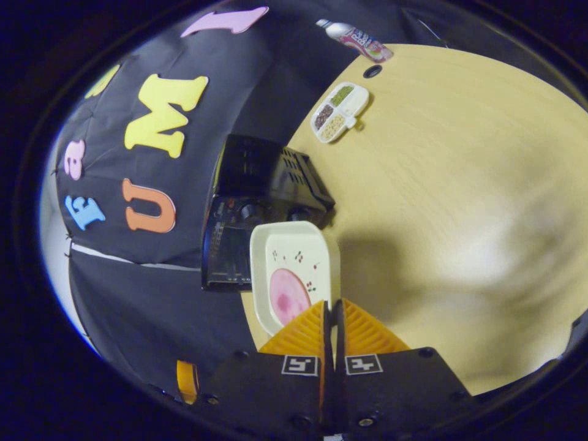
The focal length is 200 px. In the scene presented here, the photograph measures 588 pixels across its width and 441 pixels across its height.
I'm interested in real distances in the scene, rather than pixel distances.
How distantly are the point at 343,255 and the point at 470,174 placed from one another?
0.731ft

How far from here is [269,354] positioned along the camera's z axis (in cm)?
6.9

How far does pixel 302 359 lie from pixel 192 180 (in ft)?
2.413

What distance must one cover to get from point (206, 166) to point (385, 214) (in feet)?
2.099

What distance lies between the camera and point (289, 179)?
310 millimetres

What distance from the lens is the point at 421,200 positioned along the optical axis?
0.185m

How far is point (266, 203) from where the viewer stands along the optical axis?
0.258 meters

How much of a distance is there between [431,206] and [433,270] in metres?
0.081

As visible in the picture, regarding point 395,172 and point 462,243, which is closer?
point 462,243

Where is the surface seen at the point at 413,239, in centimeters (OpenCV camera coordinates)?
(13.4, 2.5, 19.0)

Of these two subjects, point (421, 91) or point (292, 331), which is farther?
point (421, 91)

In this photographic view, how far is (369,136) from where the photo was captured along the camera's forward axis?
26.8 cm

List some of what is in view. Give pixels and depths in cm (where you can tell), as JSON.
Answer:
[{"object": "oven", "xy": [255, 184], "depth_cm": 26.4}, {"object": "plate", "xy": [294, 245]}, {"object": "divided snack tray", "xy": [340, 111], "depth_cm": 31.8}]

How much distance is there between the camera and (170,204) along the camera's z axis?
68.0 cm

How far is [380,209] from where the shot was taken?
0.784 ft

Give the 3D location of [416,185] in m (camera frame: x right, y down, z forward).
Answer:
(0.142, -0.049, 0.193)

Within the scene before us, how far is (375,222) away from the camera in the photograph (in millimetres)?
245

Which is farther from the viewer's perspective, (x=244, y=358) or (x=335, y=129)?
(x=335, y=129)
